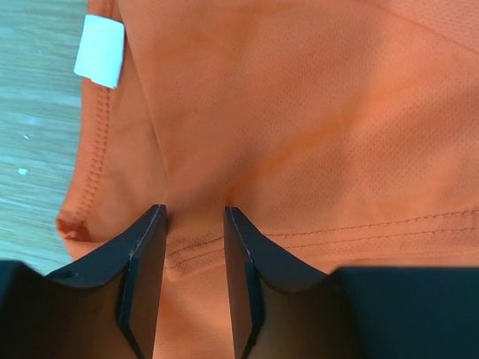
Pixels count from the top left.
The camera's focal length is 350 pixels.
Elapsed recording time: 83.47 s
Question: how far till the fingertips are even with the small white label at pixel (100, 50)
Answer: It's 5.1cm.

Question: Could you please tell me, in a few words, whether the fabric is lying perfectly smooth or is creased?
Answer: Creased, with some folds

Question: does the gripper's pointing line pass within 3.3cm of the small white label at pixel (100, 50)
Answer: no

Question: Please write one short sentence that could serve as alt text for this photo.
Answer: Two dark gripper fingers reach over a piece of orange fabric with stitched edges.

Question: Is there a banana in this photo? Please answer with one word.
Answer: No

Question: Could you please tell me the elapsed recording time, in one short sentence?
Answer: The elapsed recording time is 83.47 seconds.

